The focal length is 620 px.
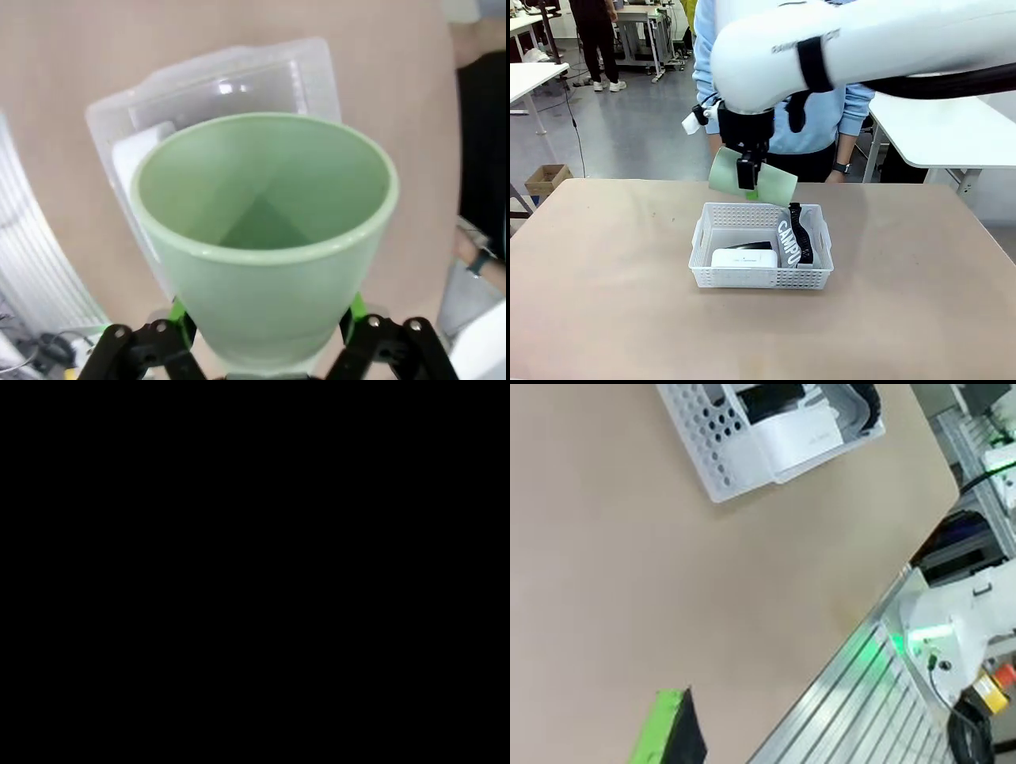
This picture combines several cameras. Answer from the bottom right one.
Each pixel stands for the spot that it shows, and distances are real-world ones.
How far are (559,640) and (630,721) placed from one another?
7.2cm

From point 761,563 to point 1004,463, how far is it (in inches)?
61.81

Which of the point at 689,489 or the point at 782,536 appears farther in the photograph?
the point at 782,536

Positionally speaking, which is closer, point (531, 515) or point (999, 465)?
point (531, 515)

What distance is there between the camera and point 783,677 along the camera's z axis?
0.54m

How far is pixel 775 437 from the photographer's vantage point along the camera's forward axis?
20.69 inches

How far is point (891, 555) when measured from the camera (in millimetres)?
798

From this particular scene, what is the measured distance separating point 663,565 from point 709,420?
0.13 metres

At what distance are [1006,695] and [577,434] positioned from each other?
3.166ft

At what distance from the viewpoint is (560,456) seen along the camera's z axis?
0.42 metres

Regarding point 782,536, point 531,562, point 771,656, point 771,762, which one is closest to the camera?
point 531,562

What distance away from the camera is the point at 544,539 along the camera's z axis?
0.40 m

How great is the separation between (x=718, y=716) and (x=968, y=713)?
78.5 centimetres

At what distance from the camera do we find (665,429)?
52.4cm

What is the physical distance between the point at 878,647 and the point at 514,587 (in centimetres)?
69.3

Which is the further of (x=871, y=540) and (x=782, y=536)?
(x=871, y=540)

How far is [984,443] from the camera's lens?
6.175 feet

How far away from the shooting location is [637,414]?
1.649 feet

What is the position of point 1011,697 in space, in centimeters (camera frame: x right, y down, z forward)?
(49.5, 25.9, 117.4)

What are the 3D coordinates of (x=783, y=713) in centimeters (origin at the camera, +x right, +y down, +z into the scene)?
(1.6, 12.0, 52.7)

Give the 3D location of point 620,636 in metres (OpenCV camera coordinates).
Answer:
(-0.098, 0.043, 0.421)

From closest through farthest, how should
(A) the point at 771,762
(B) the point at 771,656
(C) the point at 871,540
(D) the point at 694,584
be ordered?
(D) the point at 694,584
(B) the point at 771,656
(A) the point at 771,762
(C) the point at 871,540

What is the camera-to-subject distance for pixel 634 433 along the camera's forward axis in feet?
1.62
